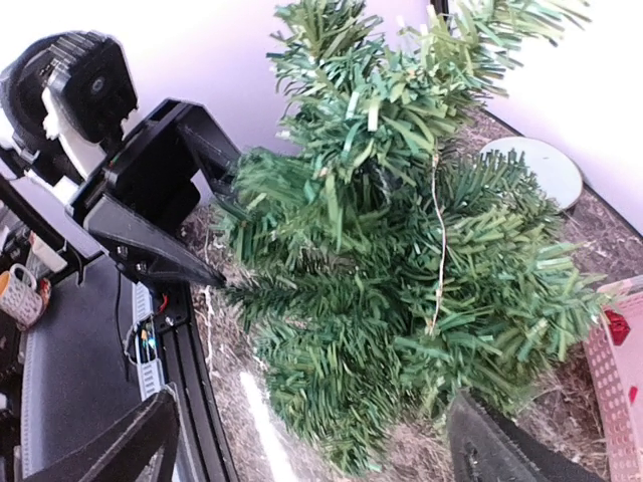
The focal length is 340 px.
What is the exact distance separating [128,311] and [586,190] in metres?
0.875

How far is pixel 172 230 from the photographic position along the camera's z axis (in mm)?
220

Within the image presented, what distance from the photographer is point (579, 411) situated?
296mm

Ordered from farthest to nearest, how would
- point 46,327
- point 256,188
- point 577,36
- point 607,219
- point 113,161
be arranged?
point 46,327, point 607,219, point 577,36, point 113,161, point 256,188

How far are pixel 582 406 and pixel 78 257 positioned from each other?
0.983 metres

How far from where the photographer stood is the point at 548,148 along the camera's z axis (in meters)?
0.529

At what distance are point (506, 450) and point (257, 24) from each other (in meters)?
0.674

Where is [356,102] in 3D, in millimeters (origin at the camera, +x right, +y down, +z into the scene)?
(16, -51, 119)

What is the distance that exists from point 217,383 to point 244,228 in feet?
1.256

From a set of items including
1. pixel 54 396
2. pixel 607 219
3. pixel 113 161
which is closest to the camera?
pixel 113 161

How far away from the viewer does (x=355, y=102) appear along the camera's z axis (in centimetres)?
11.9

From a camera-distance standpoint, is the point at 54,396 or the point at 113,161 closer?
the point at 113,161

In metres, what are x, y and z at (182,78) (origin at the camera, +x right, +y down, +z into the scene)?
(-0.241, -0.302, 0.559)

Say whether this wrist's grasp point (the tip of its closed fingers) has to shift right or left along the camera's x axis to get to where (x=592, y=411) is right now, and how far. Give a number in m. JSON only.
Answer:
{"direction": "right", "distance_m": 0.342}

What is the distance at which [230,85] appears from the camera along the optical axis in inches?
23.88

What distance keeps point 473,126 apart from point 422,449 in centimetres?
61.5

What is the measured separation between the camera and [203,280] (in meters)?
0.173

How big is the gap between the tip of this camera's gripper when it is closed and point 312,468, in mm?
342

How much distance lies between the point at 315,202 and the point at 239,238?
42 mm

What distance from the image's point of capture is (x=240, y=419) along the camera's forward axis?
1.361 ft

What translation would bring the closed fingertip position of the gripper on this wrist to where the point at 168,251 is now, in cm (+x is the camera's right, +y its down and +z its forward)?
(-7.2, -4.7, 6.8)

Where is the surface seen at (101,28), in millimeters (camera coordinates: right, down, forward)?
(-357, -362, 431)

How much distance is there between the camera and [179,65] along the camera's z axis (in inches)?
21.24

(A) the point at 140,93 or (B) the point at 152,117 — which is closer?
(B) the point at 152,117

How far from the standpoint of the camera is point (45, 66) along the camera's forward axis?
100 millimetres

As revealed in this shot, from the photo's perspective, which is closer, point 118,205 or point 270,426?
point 118,205

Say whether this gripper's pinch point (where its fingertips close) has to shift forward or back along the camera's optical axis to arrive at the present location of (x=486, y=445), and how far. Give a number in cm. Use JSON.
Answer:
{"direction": "back", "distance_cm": 2.2}
